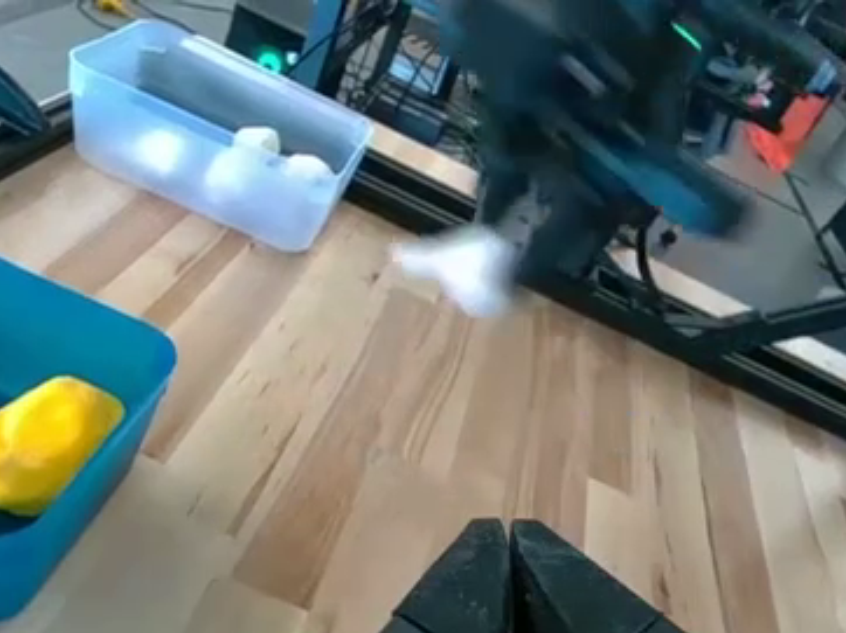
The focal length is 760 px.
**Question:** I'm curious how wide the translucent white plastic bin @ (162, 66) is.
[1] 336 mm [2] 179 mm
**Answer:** 2

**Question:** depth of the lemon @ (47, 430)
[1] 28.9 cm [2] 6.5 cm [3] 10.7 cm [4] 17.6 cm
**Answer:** 1

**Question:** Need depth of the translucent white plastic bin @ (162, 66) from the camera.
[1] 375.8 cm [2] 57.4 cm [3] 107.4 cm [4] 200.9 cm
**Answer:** 2

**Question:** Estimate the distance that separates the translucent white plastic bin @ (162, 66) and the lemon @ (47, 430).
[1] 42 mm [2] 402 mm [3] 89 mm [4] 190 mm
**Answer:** 2

